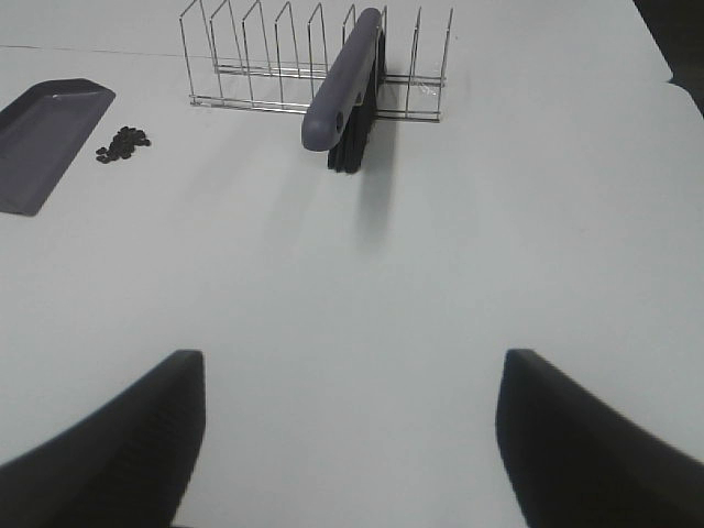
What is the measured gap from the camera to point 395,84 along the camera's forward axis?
27.37 inches

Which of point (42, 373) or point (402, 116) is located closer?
point (42, 373)

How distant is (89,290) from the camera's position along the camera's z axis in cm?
46.5

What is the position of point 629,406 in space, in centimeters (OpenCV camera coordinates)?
(19.3, 11.2, 38.7)

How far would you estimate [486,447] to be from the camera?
368 mm

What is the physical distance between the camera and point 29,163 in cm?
58.1

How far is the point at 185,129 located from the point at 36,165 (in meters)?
0.155

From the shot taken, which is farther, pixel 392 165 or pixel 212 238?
pixel 392 165

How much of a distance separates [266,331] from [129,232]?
7.02 inches

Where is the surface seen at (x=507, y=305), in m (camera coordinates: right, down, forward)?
(0.126, 0.049, 0.448)

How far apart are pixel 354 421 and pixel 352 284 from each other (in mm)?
123

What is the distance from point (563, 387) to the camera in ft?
0.323

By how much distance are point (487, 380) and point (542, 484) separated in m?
0.314

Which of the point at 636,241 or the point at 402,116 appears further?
the point at 402,116

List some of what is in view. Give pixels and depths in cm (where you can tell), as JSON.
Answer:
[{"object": "beans", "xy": [124, 144], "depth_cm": 60.7}, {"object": "wire rack", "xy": [298, 66]}]

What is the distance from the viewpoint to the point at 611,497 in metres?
0.075

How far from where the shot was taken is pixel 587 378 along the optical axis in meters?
0.401

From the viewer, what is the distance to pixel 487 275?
47.0cm
